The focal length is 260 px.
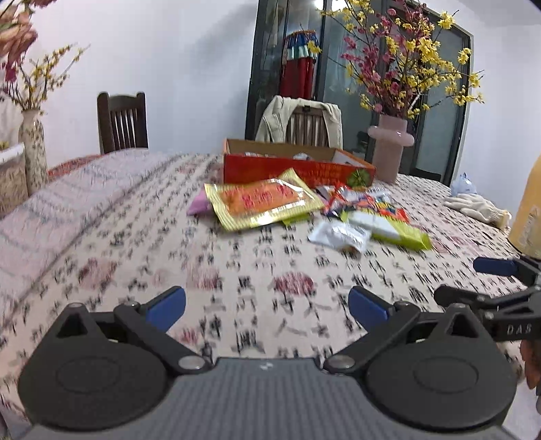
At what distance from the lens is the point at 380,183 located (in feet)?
2.17

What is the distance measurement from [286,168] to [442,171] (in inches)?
103.08

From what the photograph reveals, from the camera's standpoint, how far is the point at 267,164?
465mm

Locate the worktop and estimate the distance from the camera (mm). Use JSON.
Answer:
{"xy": [134, 244], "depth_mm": 274}

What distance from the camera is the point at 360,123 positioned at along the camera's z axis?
91.12 inches

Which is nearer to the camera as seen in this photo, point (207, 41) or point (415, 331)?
point (415, 331)

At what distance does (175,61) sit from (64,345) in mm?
1960

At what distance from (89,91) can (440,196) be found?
1.20 metres

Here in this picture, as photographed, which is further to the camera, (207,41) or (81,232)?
(207,41)

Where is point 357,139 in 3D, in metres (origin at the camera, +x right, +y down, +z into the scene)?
(0.855, -0.790, 2.326)

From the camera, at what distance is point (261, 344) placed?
0.18 metres

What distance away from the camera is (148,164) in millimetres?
549

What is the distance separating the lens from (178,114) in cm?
170.3

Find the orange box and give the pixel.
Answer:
(299,168)

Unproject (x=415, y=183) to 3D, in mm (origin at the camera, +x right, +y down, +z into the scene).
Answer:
(489, -125, 757)

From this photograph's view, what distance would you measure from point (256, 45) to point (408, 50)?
5.139 feet

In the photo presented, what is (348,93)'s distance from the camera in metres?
2.26

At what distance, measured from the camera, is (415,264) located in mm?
300

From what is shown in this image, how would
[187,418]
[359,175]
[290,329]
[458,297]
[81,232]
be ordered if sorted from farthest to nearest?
1. [359,175]
2. [81,232]
3. [290,329]
4. [458,297]
5. [187,418]

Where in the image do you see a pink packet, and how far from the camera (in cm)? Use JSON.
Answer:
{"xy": [198, 206], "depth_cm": 35.8}
